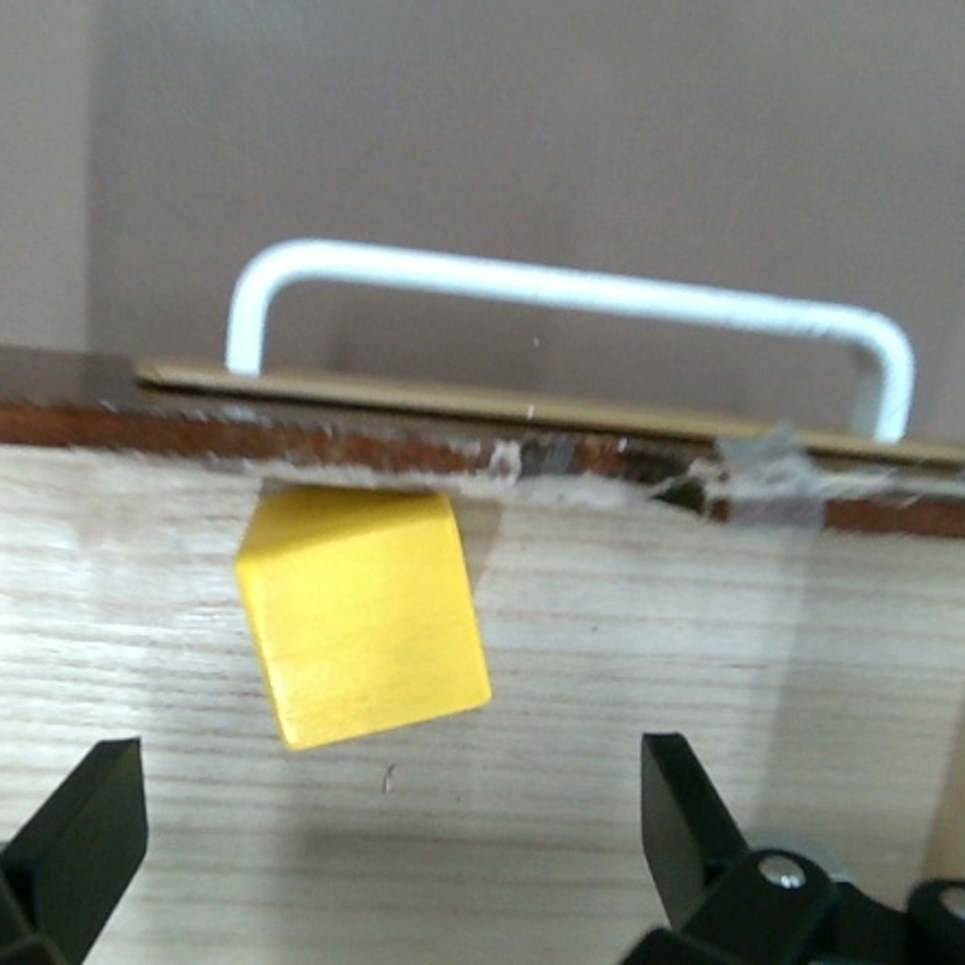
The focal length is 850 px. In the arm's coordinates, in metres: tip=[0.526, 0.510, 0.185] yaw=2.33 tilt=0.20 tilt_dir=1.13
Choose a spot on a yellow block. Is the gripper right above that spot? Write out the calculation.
Yellow block: pixel (367, 614)
Where the gripper would land: (390, 676)
Error right in the image ≈ -0.005 m
Error up in the image ≈ 0.015 m
Image right, in the arm's axes = (cos(yaw), sin(yaw)) = (cos(2.33), sin(2.33)) = (-0.688, 0.725)
Image up, in the arm's axes = (-sin(yaw), cos(yaw)) = (-0.725, -0.688)
Move = error right × image right + error up × image up = -0.005 × (-0.688, 0.725) + 0.015 × (-0.725, -0.688) = (-0.007, -0.014) m
Target = tip + move = (0.526, 0.510) + (-0.007, -0.014) = (0.519, 0.496) m
Distance to move = √((-0.007)² + (-0.014)²) = 0.016 m
Lined up (within 0.02 m)? 0.016 < 0.02, so yes
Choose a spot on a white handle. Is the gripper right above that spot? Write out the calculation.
White handle: pixel (577, 291)
Where the gripper would land: (390, 676)
Error right in the image ≈ 0.045 m
Error up in the image ≈ 0.081 m
Image right, in the arm's axes = (cos(yaw), sin(yaw)) = (cos(2.33), sin(2.33)) = (-0.688, 0.725)
Image up, in the arm's axes = (-sin(yaw), cos(yaw)) = (-0.725, -0.688)
Move = error right × image right + error up × image up = 0.045 × (-0.688, 0.725) + 0.081 × (-0.725, -0.688) = (-0.090, -0.023) m
Target = tip + move = (0.526, 0.510) + (-0.090, -0.023) = (0.436, 0.487) m
Distance to move = √((-0.090)² + (-0.023)²) = 0.093 m
Lined up (within 0.02 m)? 0.093 ≥ 0.02, so no
